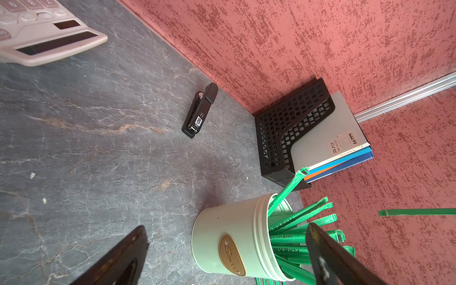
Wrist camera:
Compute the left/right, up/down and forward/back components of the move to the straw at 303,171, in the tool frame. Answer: 11.6 centimeters right, 5.9 centimeters down, 13.4 centimeters forward
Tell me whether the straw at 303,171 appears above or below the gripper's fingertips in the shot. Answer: above
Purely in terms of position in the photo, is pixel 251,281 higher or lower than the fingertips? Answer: lower
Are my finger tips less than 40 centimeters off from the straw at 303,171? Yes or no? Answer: yes
